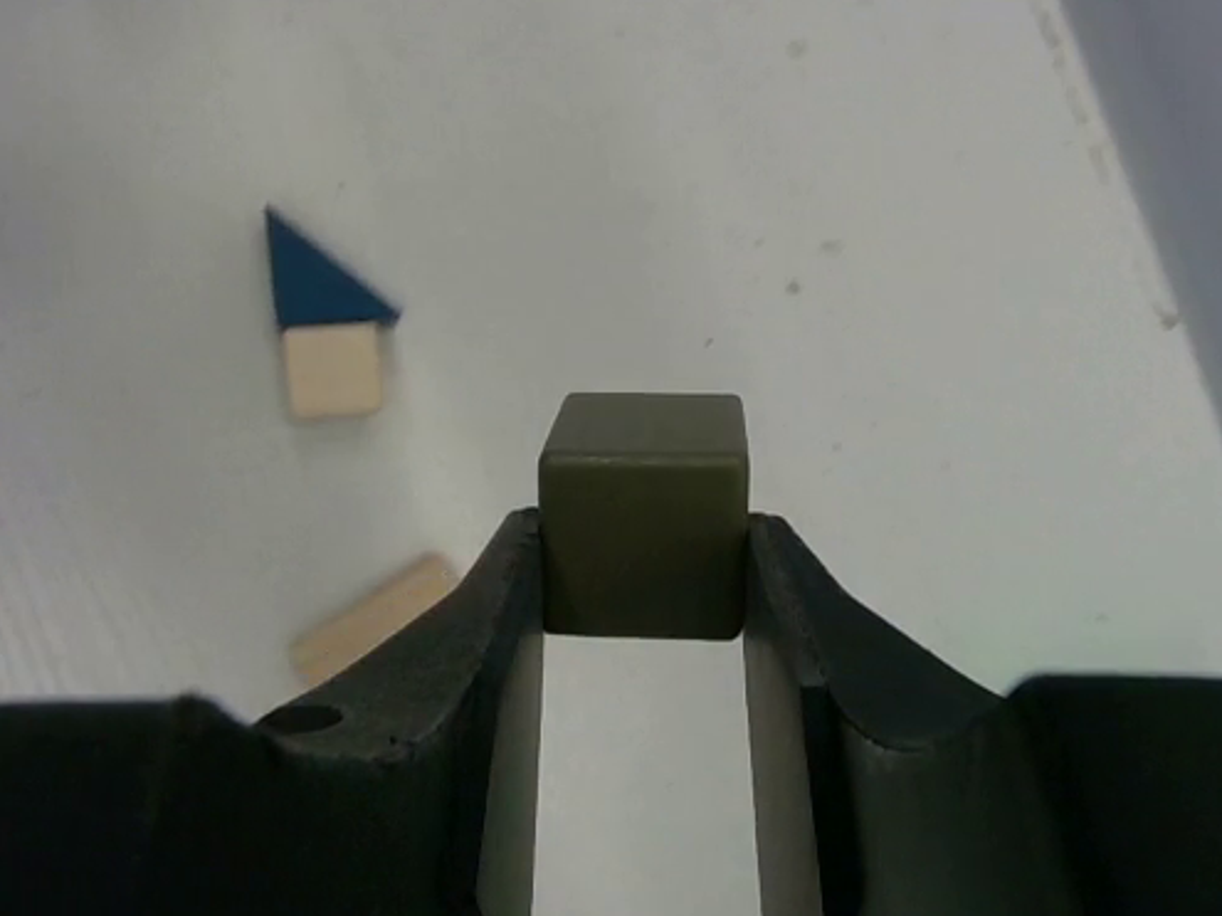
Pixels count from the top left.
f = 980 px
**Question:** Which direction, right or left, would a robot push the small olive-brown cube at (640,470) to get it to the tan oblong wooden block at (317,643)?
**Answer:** left

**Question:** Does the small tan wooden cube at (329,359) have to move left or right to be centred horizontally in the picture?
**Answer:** right

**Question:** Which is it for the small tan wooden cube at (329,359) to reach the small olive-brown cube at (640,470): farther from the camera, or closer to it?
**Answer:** closer

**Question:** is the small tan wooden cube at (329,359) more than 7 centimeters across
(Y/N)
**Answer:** N.

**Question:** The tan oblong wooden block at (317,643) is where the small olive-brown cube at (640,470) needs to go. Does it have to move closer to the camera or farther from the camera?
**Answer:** farther

